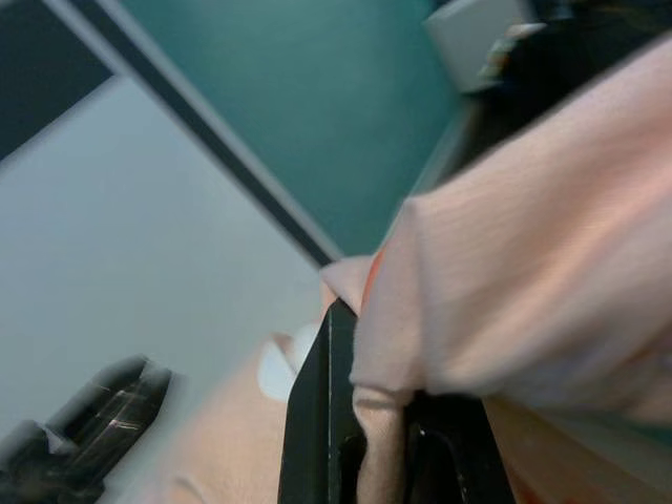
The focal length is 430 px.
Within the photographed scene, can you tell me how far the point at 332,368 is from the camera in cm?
7.0

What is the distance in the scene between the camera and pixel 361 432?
0.215ft

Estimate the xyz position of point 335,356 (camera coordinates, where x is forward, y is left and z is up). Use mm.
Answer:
(72, 0, -19)

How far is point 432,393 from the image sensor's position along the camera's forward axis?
0.226ft

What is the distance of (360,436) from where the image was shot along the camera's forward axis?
6.5 cm

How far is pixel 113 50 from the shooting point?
95.7 centimetres

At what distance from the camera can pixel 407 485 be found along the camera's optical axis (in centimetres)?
6.5

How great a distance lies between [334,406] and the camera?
2.62 inches

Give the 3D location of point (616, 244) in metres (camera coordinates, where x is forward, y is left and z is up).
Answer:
(0.082, -0.054, 0.000)

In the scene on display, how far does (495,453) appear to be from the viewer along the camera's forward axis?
2.45 inches

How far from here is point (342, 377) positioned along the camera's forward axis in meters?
0.071
